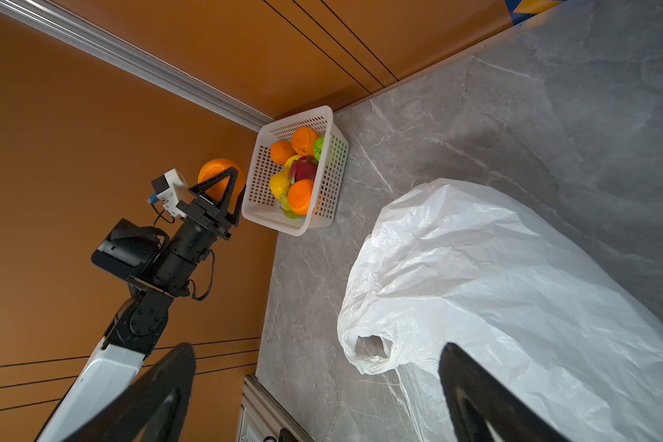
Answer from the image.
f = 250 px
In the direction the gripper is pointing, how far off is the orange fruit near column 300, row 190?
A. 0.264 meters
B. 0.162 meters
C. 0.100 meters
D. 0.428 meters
D
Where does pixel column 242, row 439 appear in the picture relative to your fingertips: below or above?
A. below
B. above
A
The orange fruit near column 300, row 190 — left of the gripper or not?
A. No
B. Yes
B
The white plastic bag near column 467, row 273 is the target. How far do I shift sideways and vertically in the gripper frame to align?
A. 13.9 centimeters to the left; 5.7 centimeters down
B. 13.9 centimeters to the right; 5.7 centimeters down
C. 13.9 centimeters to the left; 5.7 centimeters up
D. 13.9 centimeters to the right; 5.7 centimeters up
B
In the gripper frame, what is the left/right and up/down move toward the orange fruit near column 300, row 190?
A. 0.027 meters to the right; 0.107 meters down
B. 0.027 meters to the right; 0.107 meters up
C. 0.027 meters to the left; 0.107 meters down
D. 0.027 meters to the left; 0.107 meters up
C
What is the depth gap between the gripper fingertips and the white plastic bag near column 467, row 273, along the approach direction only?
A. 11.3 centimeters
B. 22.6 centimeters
A
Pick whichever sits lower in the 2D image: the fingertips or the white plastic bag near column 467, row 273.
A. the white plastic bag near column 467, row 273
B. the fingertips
B
